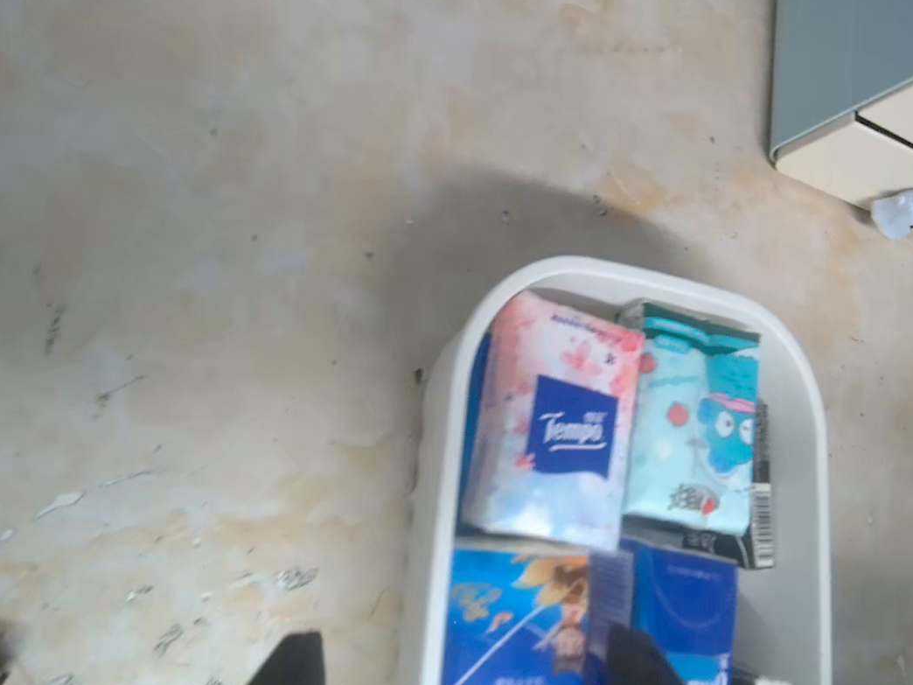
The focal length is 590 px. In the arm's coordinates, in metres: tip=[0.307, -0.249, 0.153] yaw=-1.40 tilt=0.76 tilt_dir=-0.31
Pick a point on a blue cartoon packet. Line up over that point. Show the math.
Blue cartoon packet: pixel (697, 395)
Going straight down, the gripper lands at: (326, 538)
Error right in the image ~ 0.121 m
Error up in the image ~ 0.048 m
Image right, in the arm's axes = (cos(yaw), sin(yaw)) = (cos(-1.40), sin(-1.40)) = (0.170, -0.985)
Image up, in the arm's axes = (-sin(yaw), cos(yaw)) = (0.985, 0.170)
Move = error right * image right + error up * image up = 0.121 * (0.170, -0.985) + 0.048 * (0.985, 0.170) = (0.068, -0.111) m
Target = tip + move = (0.307, -0.249) + (0.068, -0.111) = (0.375, -0.360) m
Length of the move = sqrt(0.068**2 + (-0.111)**2) = 0.130 m
Lined up before the move (within 0.02 m)? 0.130 >= 0.02, so no
